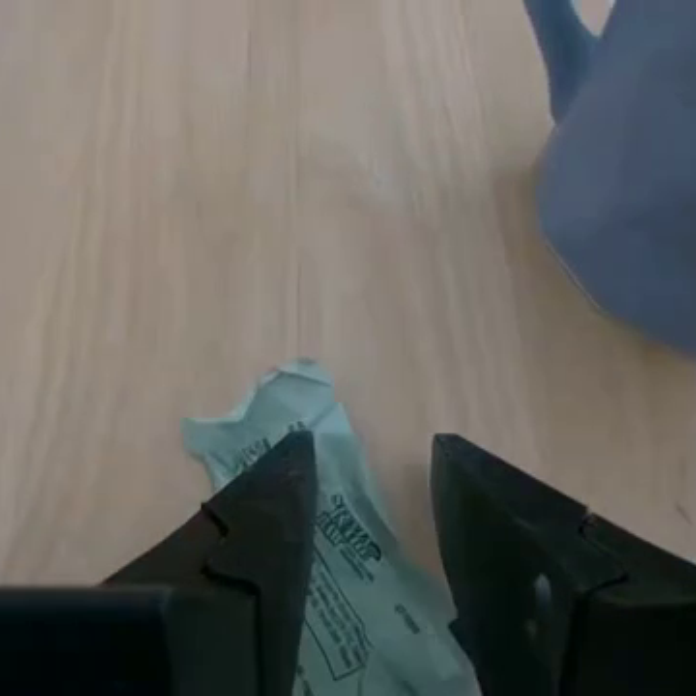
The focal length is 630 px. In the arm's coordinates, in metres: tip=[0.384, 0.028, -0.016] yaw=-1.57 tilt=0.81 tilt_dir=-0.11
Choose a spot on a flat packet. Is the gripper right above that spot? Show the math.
Flat packet: at (362, 551)
Going straight down, the gripper lands at: (367, 459)
Error right in the picture ≈ -0.002 m
Error up in the picture ≈ -0.016 m
Picture right, in the arm's axes = (cos(yaw), sin(yaw)) = (cos(-1.57), sin(-1.57)) = (0.001, -1.000)
Picture up, in the arm's axes = (-sin(yaw), cos(yaw)) = (1.000, 0.001)
Move = error right × picture right + error up × picture up = -0.002 × (0.001, -1.000) + (-0.016) × (1.000, 0.001) = (-0.016, 0.002) m
New position = tip + move = (0.384, 0.028) + (-0.016, 0.002) = (0.368, 0.030) m
Distance to move = √((-0.016)² + 0.002²) = 0.016 m
Lined up (within 0.02 m)? 0.016 < 0.02, so yes
